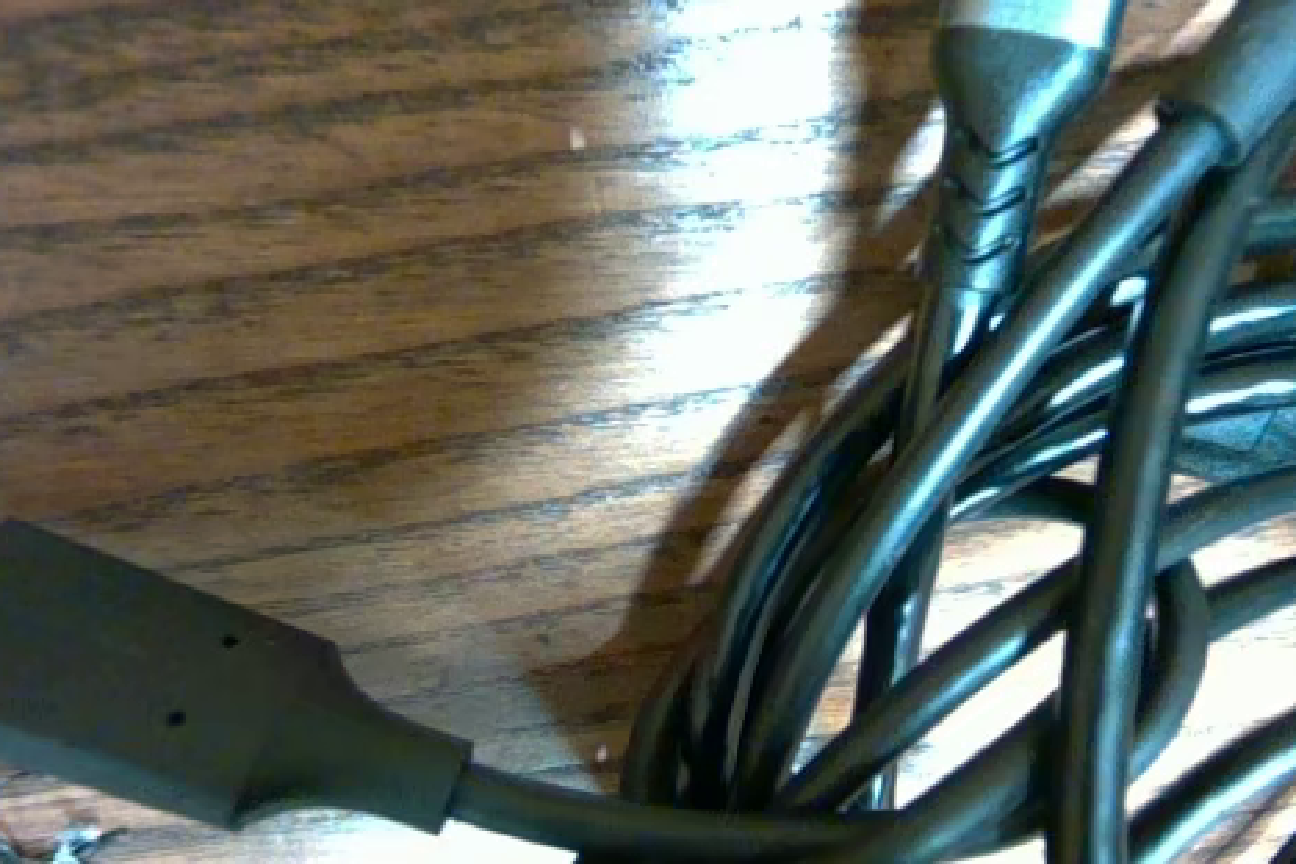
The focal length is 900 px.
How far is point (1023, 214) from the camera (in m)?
0.064
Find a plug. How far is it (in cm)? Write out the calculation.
Position in the image: (42, 657)
Edge pixels: (102, 789), (164, 576)
Size in the image = √((164 - 102)² + (789 - 576)²) = 222 px
Actual size ≈ 1.5 cm
Depth = focal length × actual size / size in the image = 900 × 1.5 / 222 = 6.1 cm
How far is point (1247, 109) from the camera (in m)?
0.061
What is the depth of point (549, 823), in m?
0.067
